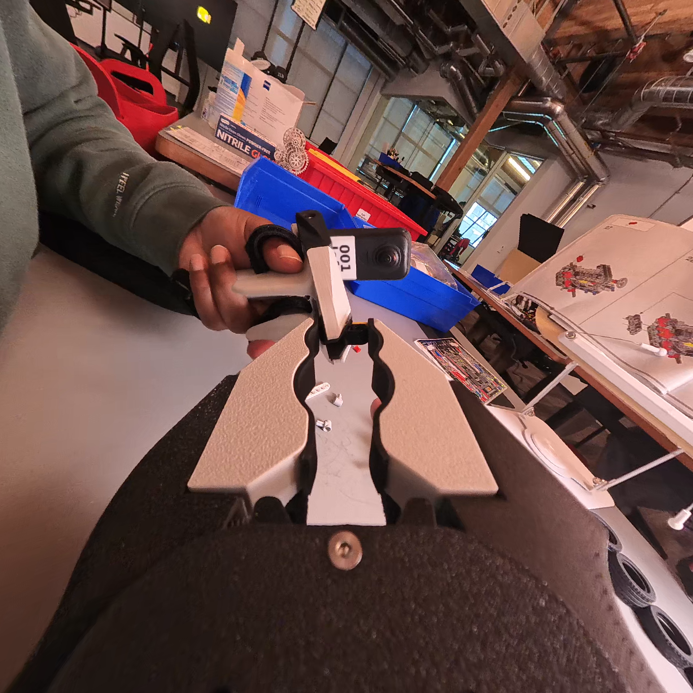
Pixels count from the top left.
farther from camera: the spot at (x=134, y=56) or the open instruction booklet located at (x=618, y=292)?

spot at (x=134, y=56)

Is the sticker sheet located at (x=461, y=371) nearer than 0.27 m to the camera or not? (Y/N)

N

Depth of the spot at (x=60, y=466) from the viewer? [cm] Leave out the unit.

15.2

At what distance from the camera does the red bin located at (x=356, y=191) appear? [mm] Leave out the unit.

775

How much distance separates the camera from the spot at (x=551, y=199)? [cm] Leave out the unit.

467.2

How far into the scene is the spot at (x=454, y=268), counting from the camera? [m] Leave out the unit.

2.306

